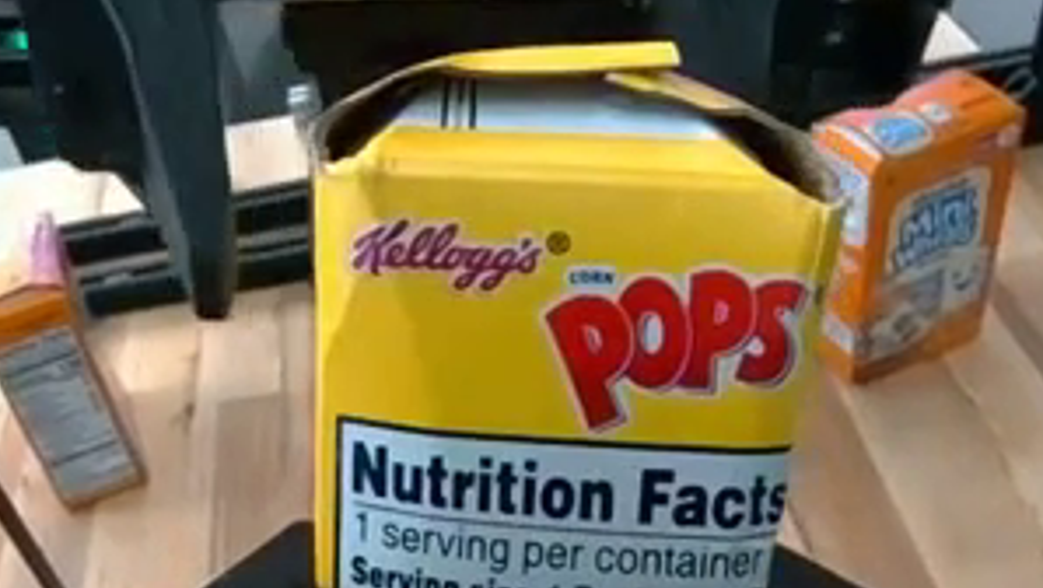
Please tell me how long the orange box at pixel (x=26, y=316) is. Measure in cm. Answer in JSON. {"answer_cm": 13.0}
Tell me how wide the orange box at pixel (x=26, y=316) is. Measure in cm. Answer in JSON. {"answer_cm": 4.0}
Work out how far the orange box at pixel (x=26, y=316) is from the camera's viewpoint. Measure in cm. Answer in JSON. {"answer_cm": 47.5}
